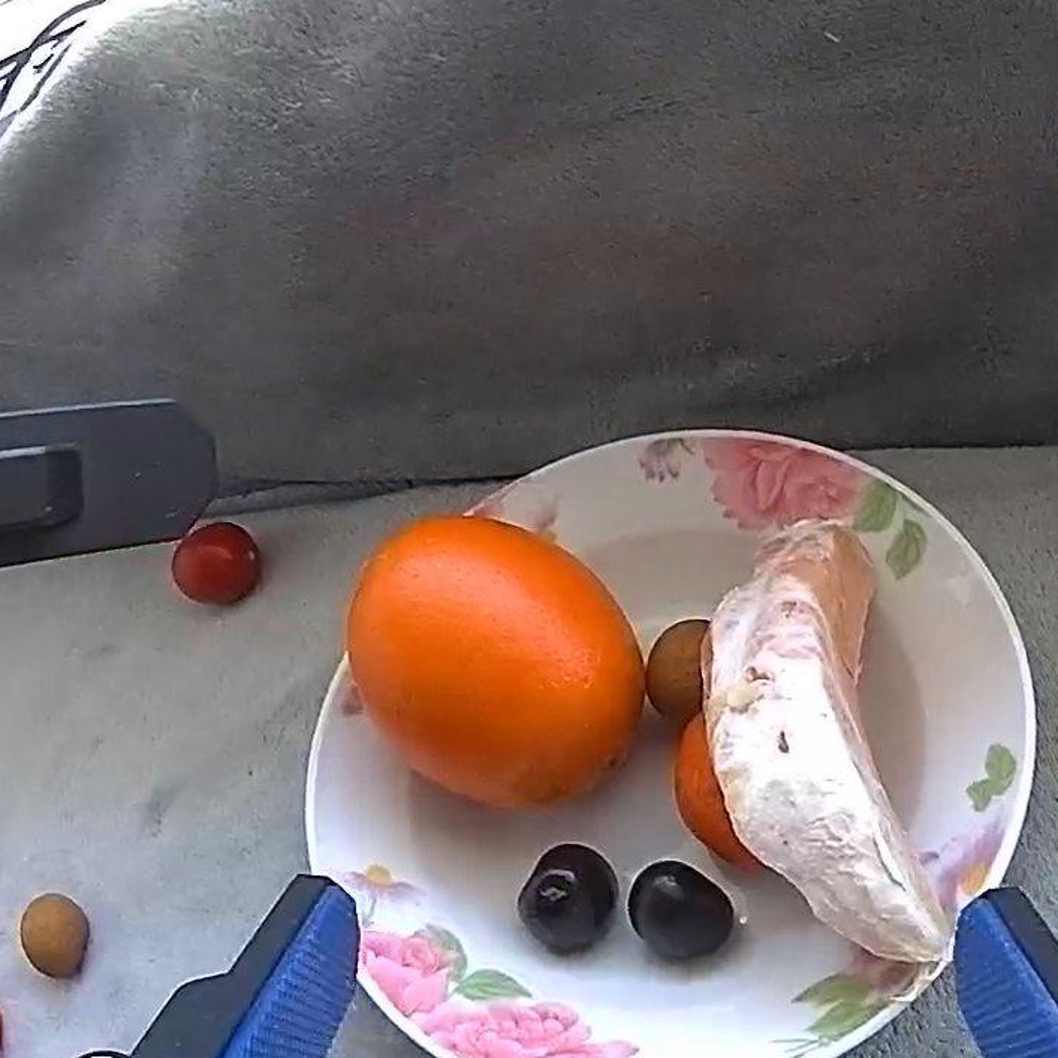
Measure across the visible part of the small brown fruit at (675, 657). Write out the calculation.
Actual span: about 2.4 cm
Edges: (672, 721), (678, 623)
Span in pixels = sqrt((678 - 672)^2 + (721 - 623)^2) = 98 px
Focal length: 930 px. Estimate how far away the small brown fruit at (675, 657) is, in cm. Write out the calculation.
Depth = focal length * actual span / span in pixels = 930 * 2.4 / 98 = 22.8 cm
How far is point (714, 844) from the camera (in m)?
0.201
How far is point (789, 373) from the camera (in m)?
0.261
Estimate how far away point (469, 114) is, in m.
0.190
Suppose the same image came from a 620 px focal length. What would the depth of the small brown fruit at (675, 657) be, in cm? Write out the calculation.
Depth = focal length * actual span / span in pixels = 620 * 2.4 / 98 = 15.2 cm
